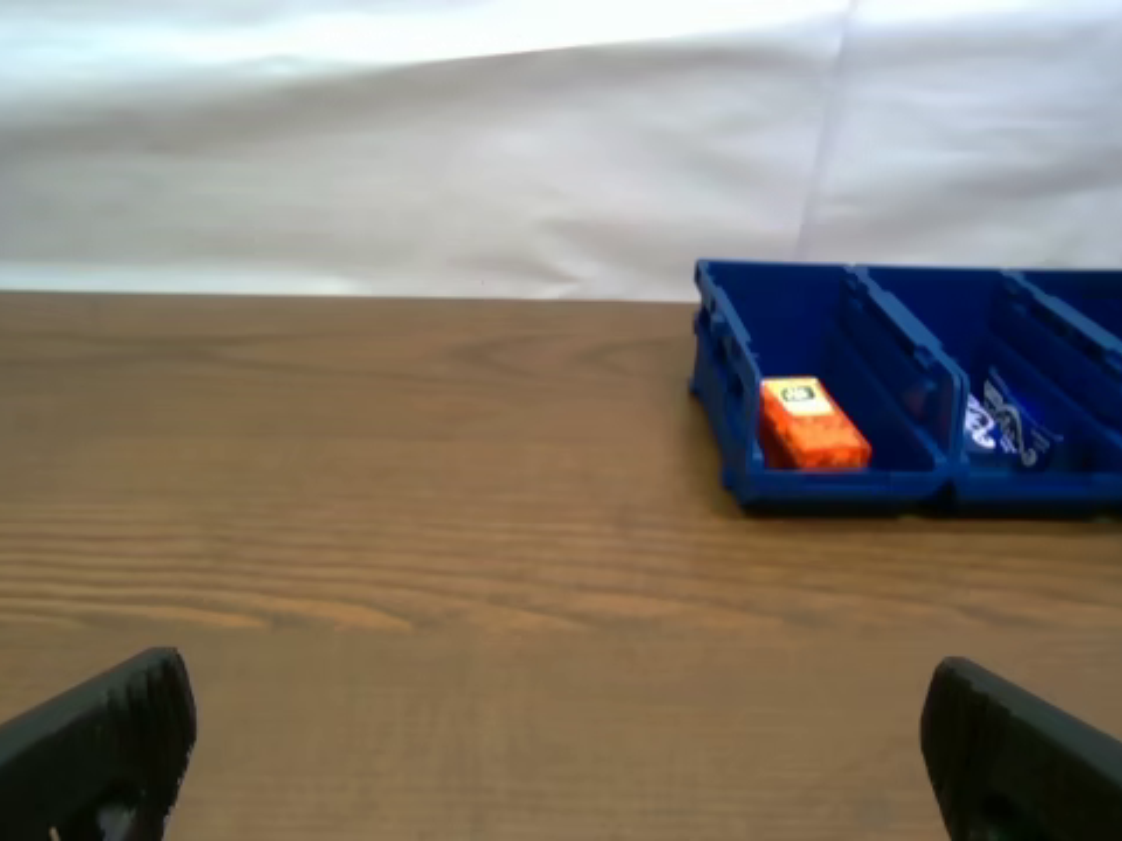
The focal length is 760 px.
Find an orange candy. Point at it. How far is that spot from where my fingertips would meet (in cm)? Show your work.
Where the fingertips would meet: pixel (544, 703), depth ~ 9.6 cm
Orange candy: pixel (809, 435), depth ~ 37.1 cm
Forward = object depth - fingertip depth = 37.1 - 9.6 = 27.5 cm
Right of the fingertips ~ 13.1 cm
Down from the fingertips ~ -2.9 cm
Straight-line distance = sqrt(forward**2 + right**2 + down**2) = sqrt(27.5**2 + 13.1**2 + (-2.9)**2) = 30.6 cm
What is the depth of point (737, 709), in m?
0.288
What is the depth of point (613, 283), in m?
0.593
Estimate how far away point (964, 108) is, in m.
0.525
